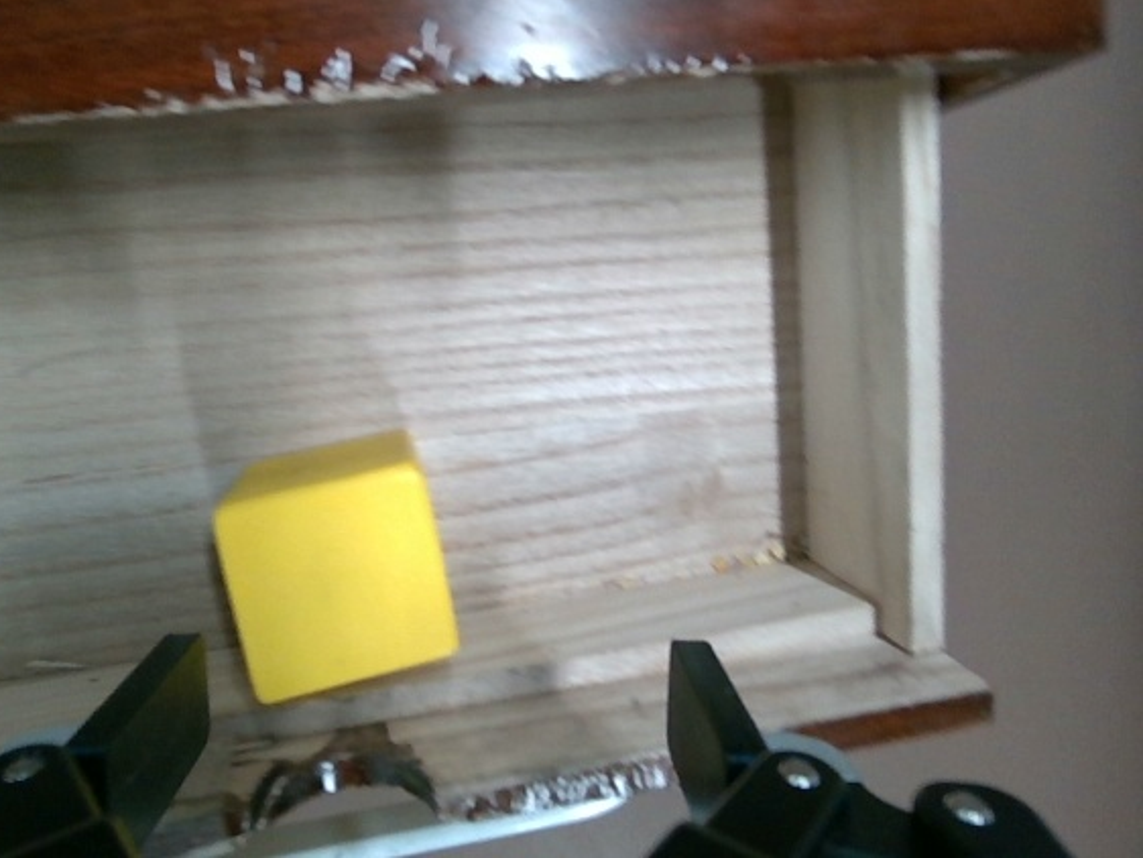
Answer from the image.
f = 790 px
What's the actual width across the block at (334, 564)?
It's about 2.0in across.
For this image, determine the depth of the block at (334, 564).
The block at (334, 564) sits about 7.3in away.
